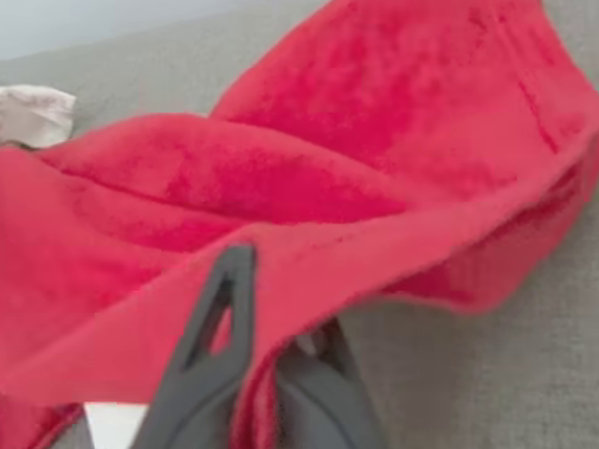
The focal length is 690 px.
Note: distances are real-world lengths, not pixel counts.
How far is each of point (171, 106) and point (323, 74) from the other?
11.8 cm

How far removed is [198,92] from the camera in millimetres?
326

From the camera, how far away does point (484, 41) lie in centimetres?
23.0

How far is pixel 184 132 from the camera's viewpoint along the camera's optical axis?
223 millimetres

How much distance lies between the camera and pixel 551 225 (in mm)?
183

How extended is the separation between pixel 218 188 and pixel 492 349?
9.9 cm

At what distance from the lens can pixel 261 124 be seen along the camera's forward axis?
230mm

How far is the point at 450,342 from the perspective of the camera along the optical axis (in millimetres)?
180

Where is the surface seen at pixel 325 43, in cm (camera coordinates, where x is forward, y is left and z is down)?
(23.0, -0.9, -6.1)

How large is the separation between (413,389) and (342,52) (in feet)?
0.38

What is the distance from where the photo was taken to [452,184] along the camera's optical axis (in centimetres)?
20.4

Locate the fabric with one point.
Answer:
[273,224]

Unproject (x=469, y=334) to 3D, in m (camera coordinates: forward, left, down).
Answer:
(0.180, -0.044, 0.028)

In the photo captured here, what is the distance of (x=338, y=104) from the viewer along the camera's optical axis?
0.23 meters
